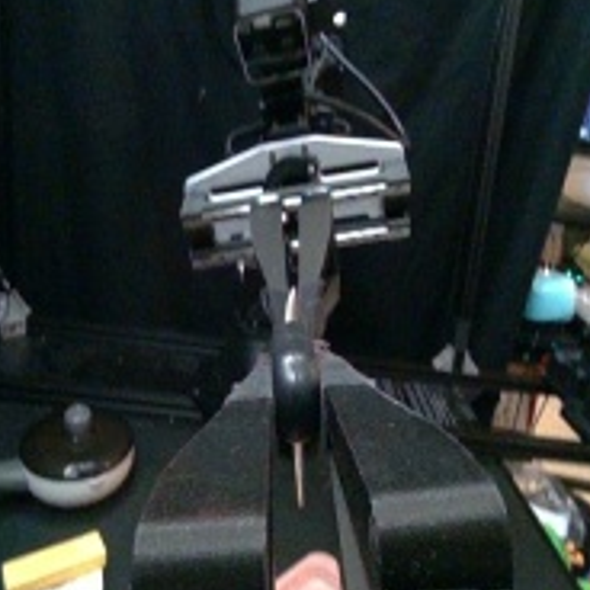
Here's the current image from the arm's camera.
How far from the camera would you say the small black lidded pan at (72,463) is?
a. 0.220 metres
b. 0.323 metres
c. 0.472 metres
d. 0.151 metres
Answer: c
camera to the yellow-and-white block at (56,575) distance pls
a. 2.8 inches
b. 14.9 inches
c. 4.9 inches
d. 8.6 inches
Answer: b
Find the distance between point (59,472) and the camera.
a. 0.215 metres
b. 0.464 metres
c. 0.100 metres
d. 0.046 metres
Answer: b
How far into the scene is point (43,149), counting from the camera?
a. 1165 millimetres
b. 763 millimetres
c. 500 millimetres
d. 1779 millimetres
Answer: b
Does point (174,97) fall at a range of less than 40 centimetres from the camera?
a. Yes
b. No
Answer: b
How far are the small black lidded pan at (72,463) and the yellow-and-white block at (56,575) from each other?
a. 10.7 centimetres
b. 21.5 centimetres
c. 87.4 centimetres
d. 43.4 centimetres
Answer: a
